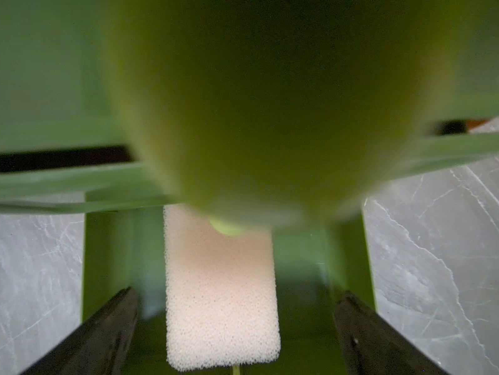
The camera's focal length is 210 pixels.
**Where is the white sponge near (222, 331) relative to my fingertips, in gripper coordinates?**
Left: 0.6 cm, down: 5.7 cm and forward: 1.9 cm.

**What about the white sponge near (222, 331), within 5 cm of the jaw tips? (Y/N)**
N.

